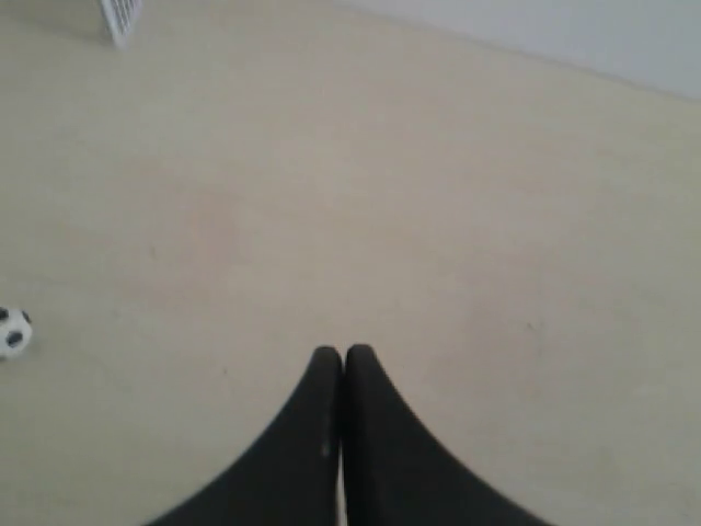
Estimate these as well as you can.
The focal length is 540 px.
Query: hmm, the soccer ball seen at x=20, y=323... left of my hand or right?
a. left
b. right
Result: a
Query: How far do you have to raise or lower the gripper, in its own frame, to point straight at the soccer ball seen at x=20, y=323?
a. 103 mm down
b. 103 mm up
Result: a
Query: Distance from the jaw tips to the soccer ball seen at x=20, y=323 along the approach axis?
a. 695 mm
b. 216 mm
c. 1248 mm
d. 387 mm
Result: b
